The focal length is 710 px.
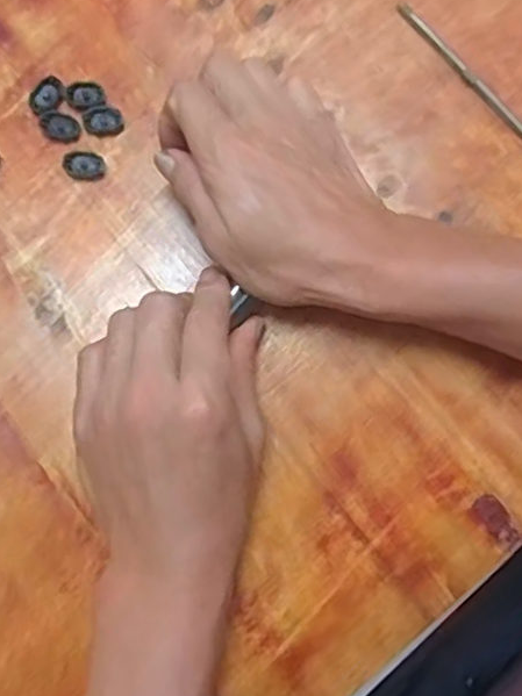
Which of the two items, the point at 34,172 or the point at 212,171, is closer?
the point at 212,171

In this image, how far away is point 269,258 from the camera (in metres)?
0.328

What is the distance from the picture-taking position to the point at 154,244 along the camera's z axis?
0.384 meters

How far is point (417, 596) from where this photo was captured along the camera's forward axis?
1.201 ft

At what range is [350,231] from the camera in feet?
1.091

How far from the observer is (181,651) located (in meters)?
0.311

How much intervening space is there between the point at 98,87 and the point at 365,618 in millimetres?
315

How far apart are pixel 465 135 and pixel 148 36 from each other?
190mm

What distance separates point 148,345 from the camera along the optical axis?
308 mm

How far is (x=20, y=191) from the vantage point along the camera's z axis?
1.258 ft

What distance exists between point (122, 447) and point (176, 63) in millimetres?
225

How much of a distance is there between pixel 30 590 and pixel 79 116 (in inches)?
9.87

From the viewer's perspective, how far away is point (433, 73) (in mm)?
393

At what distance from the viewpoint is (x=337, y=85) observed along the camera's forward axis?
396 mm

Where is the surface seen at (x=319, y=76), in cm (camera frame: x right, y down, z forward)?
(3.3, -15.6, 39.5)

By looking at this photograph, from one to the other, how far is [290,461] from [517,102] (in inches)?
9.28

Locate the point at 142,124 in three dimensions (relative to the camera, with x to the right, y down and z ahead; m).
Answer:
(-0.066, -0.125, 0.388)

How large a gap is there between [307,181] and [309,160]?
1.4cm

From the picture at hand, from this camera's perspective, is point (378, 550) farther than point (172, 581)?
Yes

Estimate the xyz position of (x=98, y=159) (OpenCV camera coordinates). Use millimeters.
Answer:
(-90, -104, 383)
